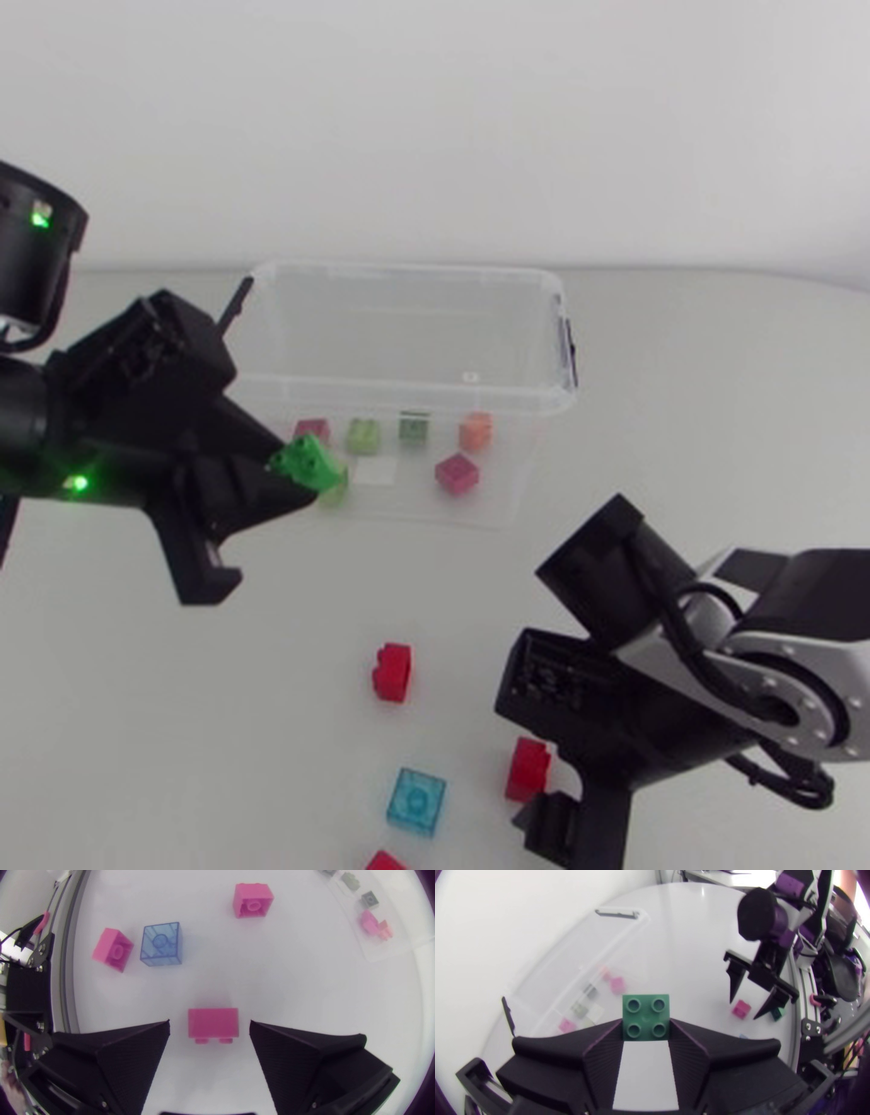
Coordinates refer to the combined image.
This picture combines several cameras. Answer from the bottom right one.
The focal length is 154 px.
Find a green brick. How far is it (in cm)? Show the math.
Position in the image: (646, 1016)
Edges: (622, 1017), (669, 1017)
Span in the image = 669 - 622 = 47 px
Real span ~ 2.9 cm
Distance from the camera = focal length * real span / span in the image = 154 * 2.9 / 47 = 9.5 cm
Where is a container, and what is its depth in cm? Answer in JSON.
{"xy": [554, 981], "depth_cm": 30.7}
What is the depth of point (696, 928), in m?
0.473
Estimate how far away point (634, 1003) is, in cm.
9.5
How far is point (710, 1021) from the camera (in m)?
0.284
